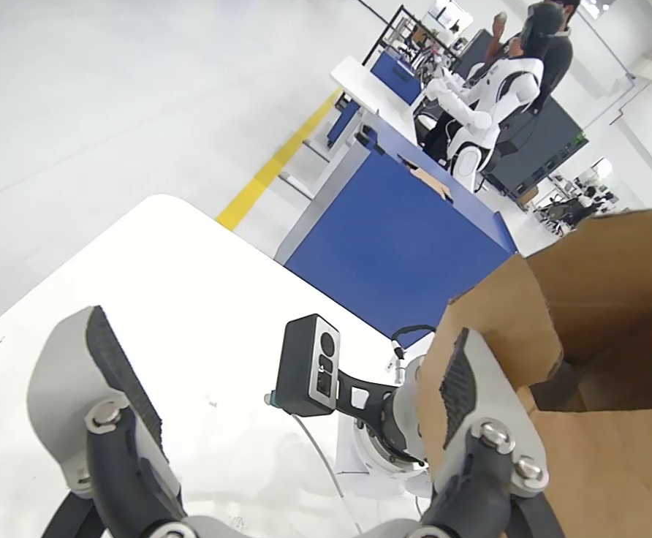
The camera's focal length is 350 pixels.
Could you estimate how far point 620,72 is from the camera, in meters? 5.64
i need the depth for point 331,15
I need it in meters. 6.00
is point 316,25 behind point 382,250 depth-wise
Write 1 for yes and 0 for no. 1
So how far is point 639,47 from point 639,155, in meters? 1.55
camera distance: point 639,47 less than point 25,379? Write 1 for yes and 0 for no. 0
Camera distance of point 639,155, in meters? 5.56
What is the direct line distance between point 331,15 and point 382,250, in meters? 6.23
